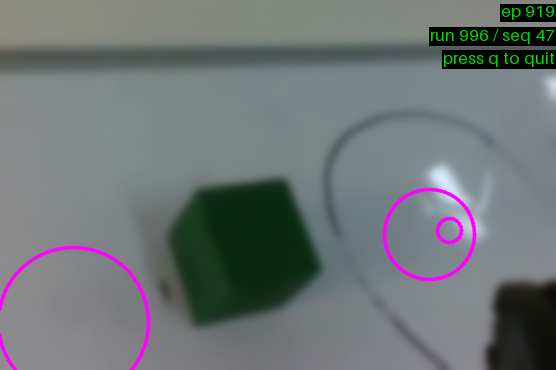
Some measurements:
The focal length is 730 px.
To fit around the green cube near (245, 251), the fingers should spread 6.7 cm.
